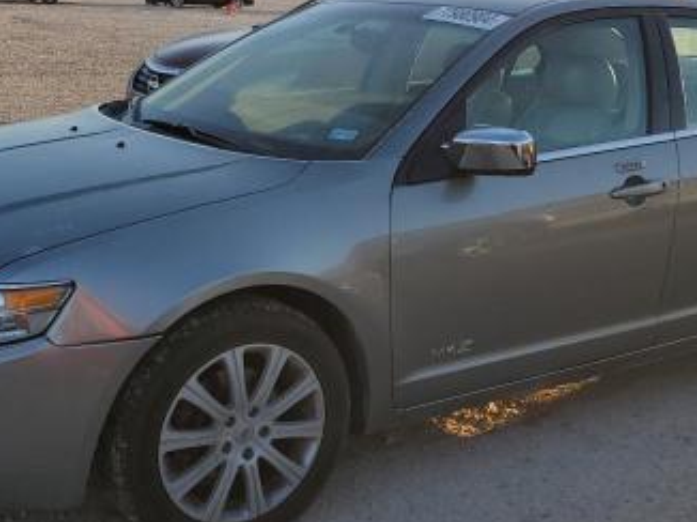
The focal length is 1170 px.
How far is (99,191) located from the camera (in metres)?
3.41

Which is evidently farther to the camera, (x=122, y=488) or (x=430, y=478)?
(x=430, y=478)

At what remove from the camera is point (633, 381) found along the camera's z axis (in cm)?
497

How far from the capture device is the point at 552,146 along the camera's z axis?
4005mm

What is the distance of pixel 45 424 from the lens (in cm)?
306

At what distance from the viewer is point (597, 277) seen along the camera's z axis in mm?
4073

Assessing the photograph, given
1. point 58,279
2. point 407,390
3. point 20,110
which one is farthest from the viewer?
point 20,110

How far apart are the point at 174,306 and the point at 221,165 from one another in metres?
0.64

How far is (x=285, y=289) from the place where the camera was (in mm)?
3435

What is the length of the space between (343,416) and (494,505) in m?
0.64

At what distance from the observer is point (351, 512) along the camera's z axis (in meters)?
3.74

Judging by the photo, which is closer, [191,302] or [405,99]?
[191,302]

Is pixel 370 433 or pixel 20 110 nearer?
pixel 370 433

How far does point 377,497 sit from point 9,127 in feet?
6.41

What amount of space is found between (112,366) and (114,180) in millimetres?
669

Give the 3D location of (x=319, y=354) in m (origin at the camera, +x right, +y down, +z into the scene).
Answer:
(-0.09, 0.28, 3.46)

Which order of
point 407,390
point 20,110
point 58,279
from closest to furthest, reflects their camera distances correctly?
point 58,279 < point 407,390 < point 20,110

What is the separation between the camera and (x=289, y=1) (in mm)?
53005

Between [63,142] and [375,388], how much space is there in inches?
54.2

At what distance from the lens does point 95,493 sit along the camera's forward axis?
12.1 feet

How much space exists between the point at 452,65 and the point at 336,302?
946 millimetres

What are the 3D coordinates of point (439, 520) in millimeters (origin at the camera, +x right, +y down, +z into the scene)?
(288, 824, 3710)

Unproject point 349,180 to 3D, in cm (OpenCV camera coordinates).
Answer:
(0, -24, 353)
